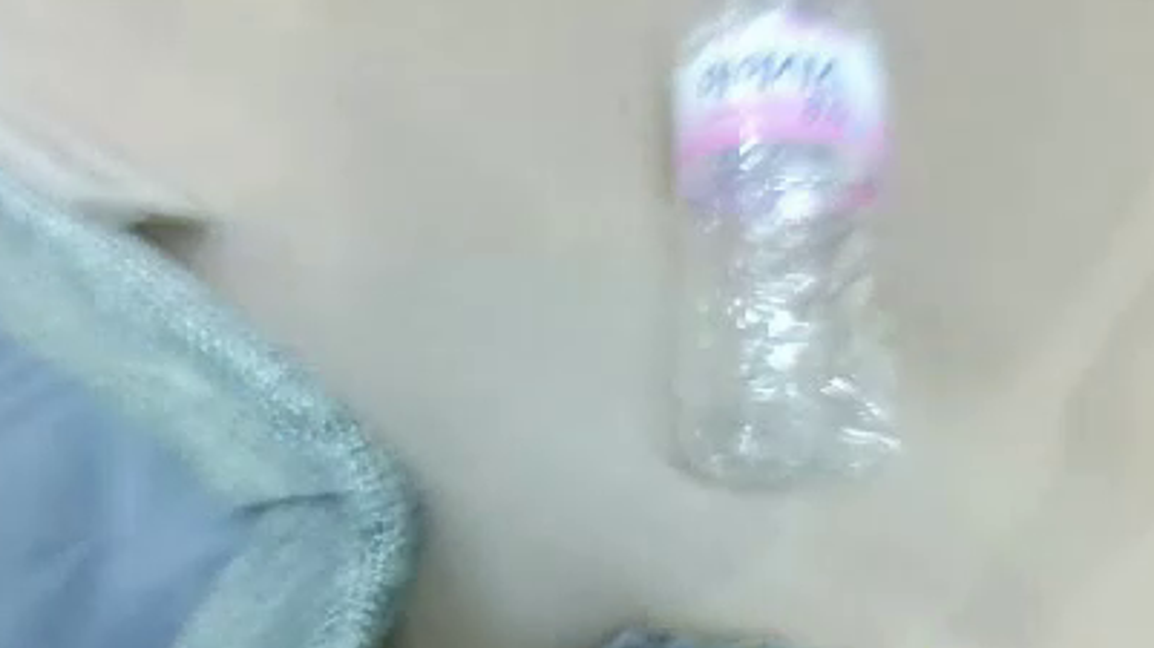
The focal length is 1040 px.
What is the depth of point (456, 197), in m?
0.284
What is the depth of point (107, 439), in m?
0.261
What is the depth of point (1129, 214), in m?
0.303
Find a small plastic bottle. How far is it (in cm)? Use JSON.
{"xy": [781, 82], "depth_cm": 24.1}
